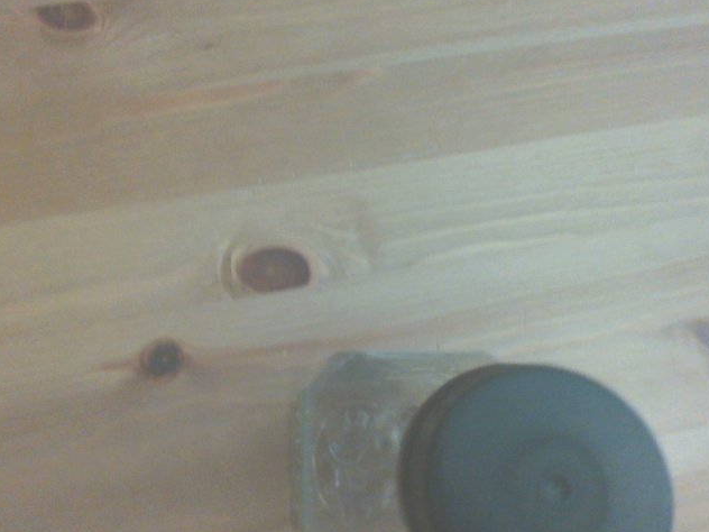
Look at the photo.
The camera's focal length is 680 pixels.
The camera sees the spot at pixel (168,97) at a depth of 30.3 centimeters.
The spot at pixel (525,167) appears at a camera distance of 32.1 centimeters.
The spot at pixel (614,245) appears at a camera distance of 32.0 centimeters.
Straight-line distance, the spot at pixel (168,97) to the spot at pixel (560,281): 19.5 centimeters.
